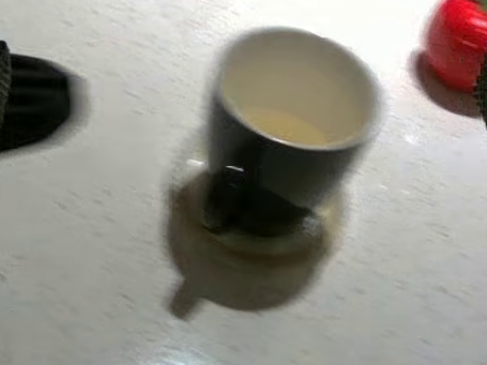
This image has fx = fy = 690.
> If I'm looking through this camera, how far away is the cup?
388 mm
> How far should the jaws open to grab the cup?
80 mm
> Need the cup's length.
113 mm
